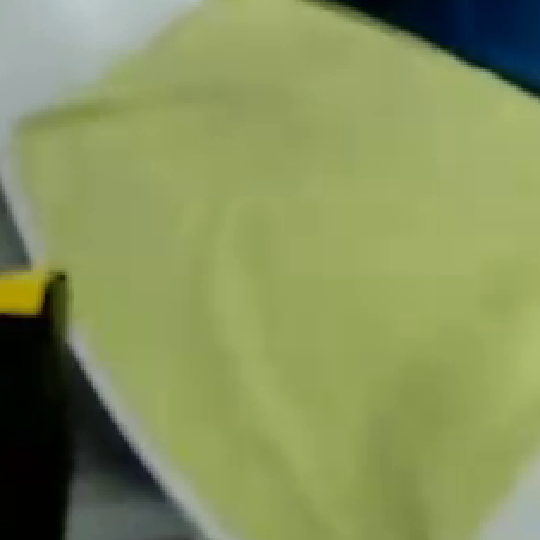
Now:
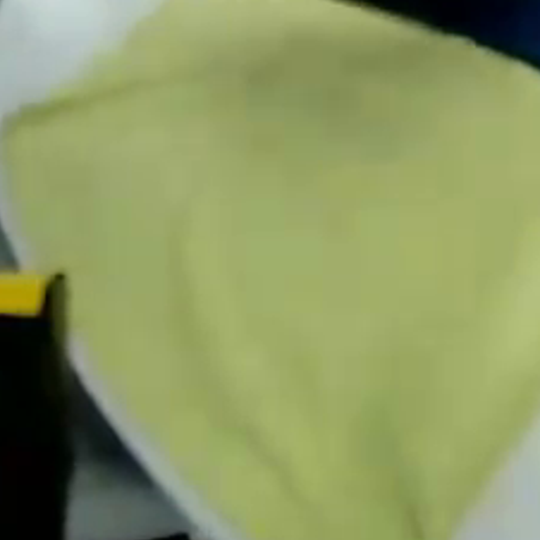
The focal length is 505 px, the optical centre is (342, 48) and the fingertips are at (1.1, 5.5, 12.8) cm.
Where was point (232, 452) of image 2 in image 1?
[241, 461]
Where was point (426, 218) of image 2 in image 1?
[440, 250]
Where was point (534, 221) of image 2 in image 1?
out of view
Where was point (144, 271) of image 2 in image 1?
[158, 282]
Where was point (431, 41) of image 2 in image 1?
[452, 71]
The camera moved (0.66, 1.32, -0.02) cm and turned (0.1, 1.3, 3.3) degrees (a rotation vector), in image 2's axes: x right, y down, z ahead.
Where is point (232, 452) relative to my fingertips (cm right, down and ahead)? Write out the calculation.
In image 1: (241, 461)
Lens distortion: too large to triangulate
Estimated depth ≈ 13.8 cm
Right of the camera ≈ -4.0 cm
Down from the camera ≈ 14.9 cm
From the fingertips = (right, down, depth) - fingertips = (-4.0, 14.9, 13.8) - (1.1, 5.5, 12.8) = (-5.1, 9.4, 1.0) cm
Between the fingers? no
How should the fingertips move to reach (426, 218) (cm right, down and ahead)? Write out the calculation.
In image 1: (440, 250)
Lens distortion: too large to triangulate
Estimated depth ≈ 19.7 cm
Right of the camera ≈ 3.4 cm
Down from the camera ≈ 7.0 cm
From the fingertips = (right, down, depth) - fingertips = (3.4, 7.0, 19.7) - (1.1, 5.5, 12.8) = (2.3, 1.5, 6.9) cm
Between the fingers? no
